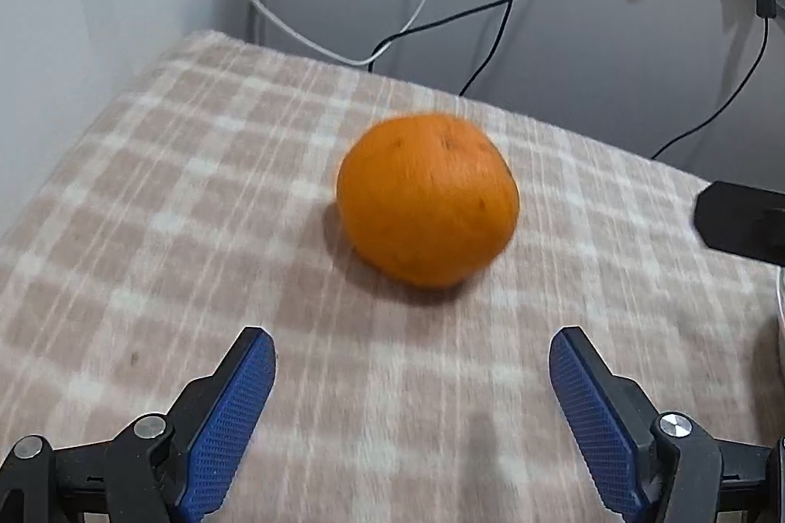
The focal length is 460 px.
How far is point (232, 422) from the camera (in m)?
0.085
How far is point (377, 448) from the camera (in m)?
0.132
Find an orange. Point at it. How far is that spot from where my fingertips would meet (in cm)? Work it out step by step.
Where the fingertips would meet: at (411, 333), depth ≈ 13.1 cm
Orange: at (427, 200), depth ≈ 15.4 cm
Ahead = object depth - fingertip depth = 15.4 - 13.1 = 2.3 cm
Right of the fingertips ≈ 0.5 cm
Down from the fingertips ≈ -3.9 cm
Distance = sqrt(ahead^2 + right^2 + down^2) = sqrt(2.3^2 + 0.5^2 + (-3.9)^2) = 4.6 cm
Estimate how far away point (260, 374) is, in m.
0.105
